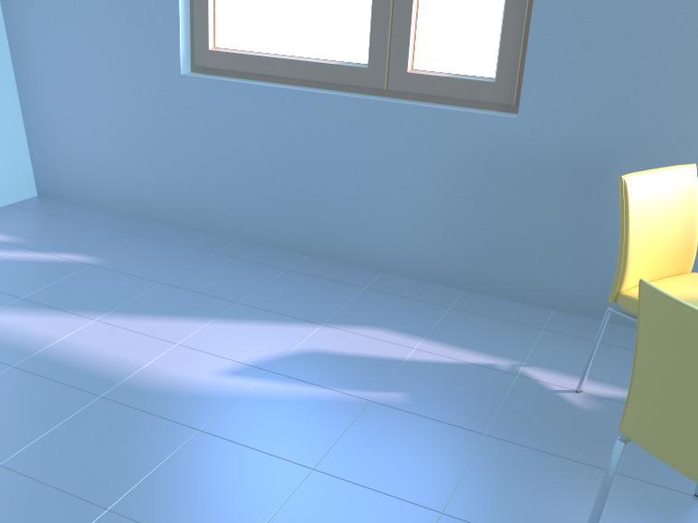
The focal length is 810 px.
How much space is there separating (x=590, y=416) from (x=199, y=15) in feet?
7.42

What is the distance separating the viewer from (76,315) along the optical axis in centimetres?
285

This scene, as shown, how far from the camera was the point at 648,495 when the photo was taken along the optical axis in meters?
2.11

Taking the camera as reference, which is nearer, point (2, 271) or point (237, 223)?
point (2, 271)

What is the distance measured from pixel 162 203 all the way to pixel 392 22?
1396mm

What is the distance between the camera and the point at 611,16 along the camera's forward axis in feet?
8.96

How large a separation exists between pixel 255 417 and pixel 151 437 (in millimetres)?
303

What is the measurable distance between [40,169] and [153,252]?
1.01 meters

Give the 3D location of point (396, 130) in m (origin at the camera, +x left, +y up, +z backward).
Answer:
(-0.18, 0.51, -3.17)

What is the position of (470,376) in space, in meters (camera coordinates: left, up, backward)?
(-0.39, -0.37, -2.62)

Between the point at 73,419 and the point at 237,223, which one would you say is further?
the point at 237,223

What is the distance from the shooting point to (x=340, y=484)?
2.06m

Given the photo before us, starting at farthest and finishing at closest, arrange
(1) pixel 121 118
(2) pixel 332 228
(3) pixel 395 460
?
(1) pixel 121 118 → (2) pixel 332 228 → (3) pixel 395 460

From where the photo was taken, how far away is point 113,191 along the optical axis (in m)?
3.87

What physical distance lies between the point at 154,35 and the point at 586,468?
250 cm

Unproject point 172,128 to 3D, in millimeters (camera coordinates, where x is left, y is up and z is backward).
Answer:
(793, 598, -3610)

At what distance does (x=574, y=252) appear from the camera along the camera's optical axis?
304 cm

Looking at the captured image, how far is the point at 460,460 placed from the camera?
86.2 inches

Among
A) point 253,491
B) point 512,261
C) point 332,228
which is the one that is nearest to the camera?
point 253,491

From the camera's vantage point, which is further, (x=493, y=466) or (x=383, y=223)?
(x=383, y=223)

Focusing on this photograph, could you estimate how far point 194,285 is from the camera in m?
3.16

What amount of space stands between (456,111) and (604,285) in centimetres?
84

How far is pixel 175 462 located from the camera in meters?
2.10
